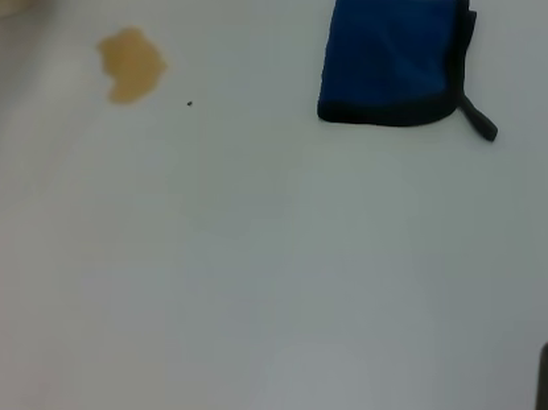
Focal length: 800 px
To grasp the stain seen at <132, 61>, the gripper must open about 4 centimeters.
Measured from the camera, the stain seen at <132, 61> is 62 centimeters away.
